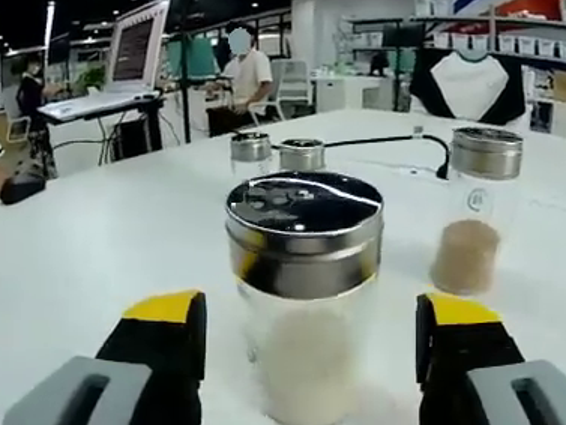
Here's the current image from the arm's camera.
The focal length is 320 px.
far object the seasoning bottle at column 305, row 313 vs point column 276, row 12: point column 276, row 12
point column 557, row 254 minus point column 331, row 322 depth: 0.130 m
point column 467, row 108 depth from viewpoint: 0.986 m
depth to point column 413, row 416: 0.133 m
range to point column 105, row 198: 0.411 m
